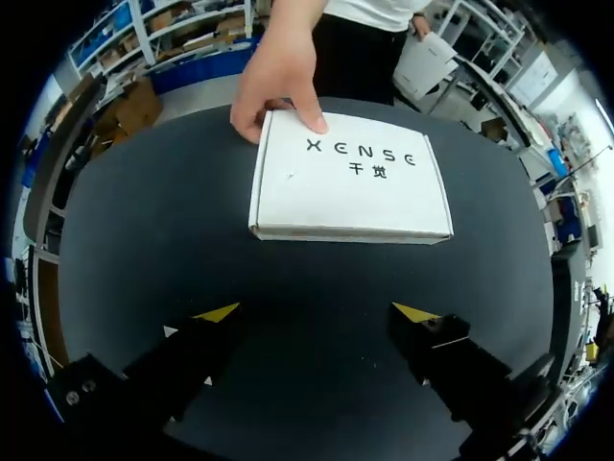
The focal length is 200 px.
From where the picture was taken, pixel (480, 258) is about 22.8 centimetres away.
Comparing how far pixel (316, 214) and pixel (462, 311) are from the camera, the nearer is pixel (316, 214).
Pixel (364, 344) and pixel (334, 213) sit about 13.5 centimetres from each other.
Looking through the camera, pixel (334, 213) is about 16.9 centimetres away.
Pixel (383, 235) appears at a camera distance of 18.7 centimetres.
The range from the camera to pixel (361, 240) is 20.4 centimetres.
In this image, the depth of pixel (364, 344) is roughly 18.3 centimetres.
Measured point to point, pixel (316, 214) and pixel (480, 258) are 25.8 centimetres apart.
